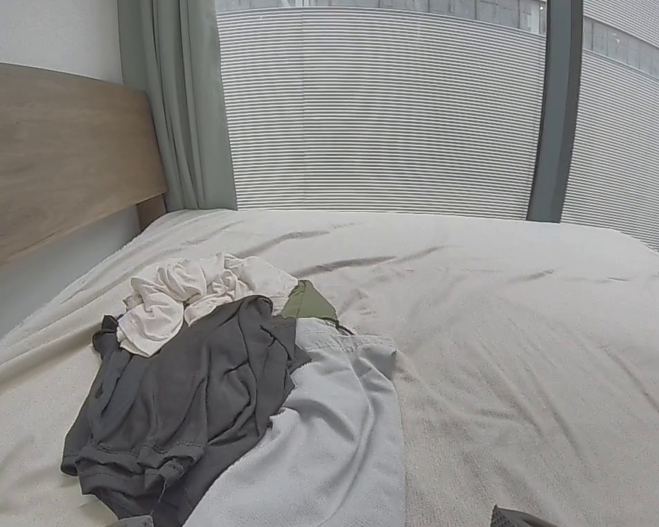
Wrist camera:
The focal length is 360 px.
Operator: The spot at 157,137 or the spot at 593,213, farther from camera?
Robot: spot at 593,213
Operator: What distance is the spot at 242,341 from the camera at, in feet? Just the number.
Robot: 1.3
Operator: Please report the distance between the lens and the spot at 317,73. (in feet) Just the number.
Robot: 4.4
